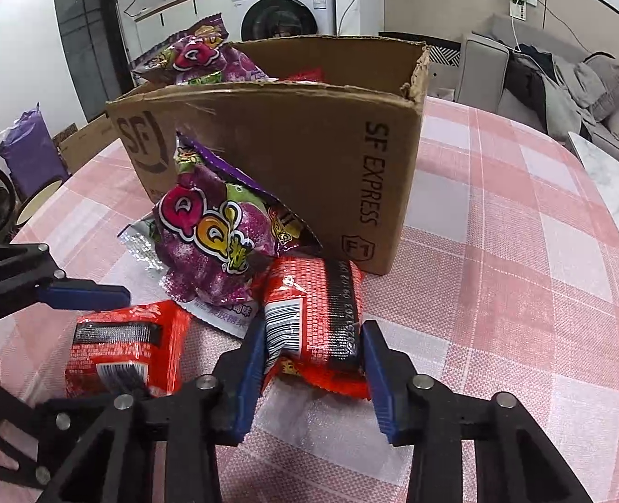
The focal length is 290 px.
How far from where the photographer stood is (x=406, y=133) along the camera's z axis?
0.099 m

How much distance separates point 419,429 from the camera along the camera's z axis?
6.1cm

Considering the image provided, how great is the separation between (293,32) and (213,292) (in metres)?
2.204

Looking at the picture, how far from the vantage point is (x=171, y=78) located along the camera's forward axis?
0.515 ft

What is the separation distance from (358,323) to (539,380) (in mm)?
124

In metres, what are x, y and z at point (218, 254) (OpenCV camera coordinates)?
(-0.043, 0.001, 0.130)

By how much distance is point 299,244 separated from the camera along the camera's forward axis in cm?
15.1

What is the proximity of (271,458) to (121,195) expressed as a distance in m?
0.283

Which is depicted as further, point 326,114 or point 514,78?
point 514,78

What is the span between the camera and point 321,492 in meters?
0.096

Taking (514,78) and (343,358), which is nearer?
(343,358)

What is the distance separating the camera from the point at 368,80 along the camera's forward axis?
0.229 metres

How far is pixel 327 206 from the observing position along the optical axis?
145 millimetres

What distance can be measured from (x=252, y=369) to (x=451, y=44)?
2.389 meters

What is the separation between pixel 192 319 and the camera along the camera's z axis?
0.157 meters

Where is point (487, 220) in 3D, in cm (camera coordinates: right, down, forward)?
(14.7, -2.7, 20.3)

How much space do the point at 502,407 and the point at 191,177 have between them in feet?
0.495

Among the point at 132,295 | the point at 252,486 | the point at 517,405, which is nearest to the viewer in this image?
the point at 517,405

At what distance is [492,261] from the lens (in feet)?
0.577

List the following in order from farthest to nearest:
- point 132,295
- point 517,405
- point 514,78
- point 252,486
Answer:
point 514,78
point 132,295
point 252,486
point 517,405

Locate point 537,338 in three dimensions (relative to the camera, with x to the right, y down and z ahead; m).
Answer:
(0.145, 0.054, 0.133)

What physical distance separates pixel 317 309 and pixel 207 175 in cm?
7.9
